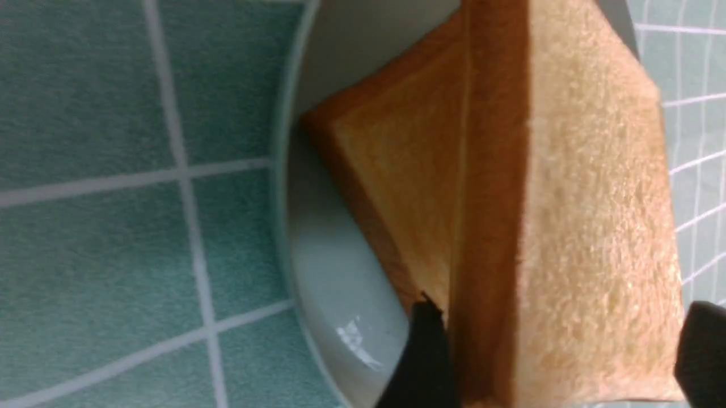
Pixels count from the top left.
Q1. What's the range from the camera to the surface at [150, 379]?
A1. 124 millimetres.

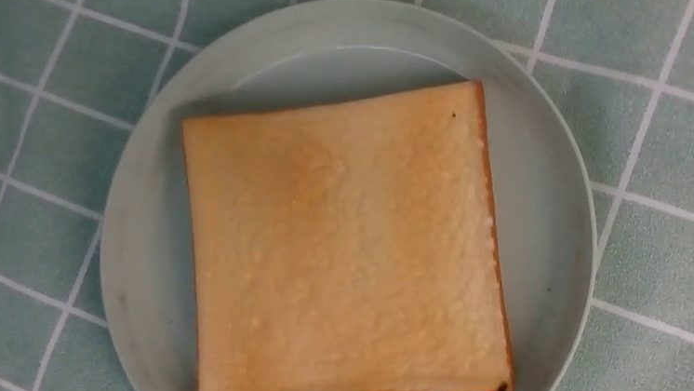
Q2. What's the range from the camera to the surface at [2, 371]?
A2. 361 millimetres.

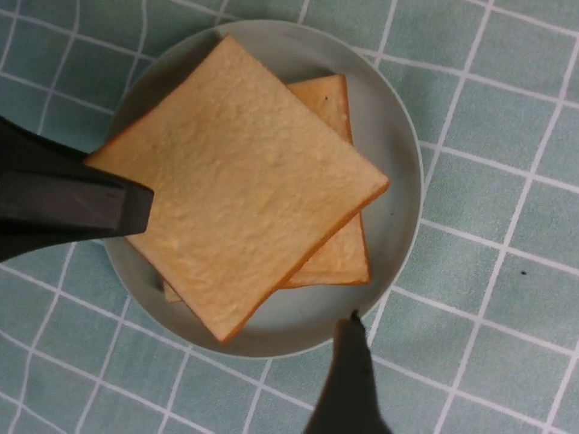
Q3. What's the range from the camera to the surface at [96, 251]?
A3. 344 millimetres.

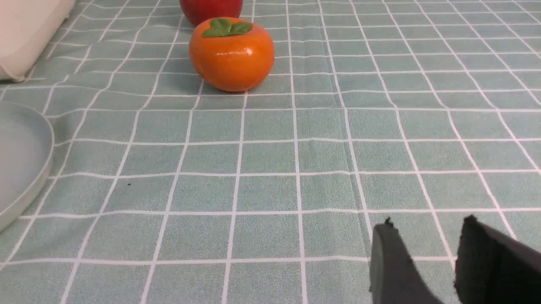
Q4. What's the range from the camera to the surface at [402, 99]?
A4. 381 millimetres.

